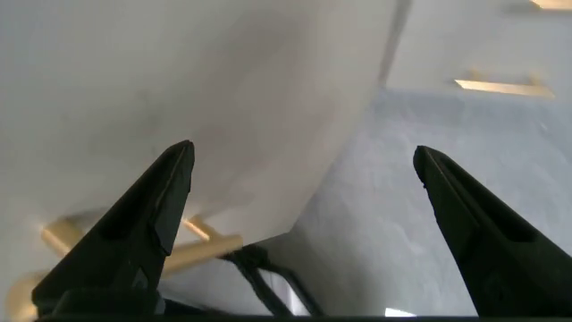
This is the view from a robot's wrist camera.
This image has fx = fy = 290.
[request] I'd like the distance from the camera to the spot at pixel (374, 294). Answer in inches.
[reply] 27.7 inches
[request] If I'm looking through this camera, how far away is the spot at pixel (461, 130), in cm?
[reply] 72.6 centimetres
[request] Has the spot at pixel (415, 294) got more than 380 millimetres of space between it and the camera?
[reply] yes
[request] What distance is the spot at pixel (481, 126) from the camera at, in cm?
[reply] 71.7 centimetres
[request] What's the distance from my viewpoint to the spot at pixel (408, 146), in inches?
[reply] 29.6 inches
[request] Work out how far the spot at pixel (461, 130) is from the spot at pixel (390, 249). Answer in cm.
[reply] 34.6 centimetres
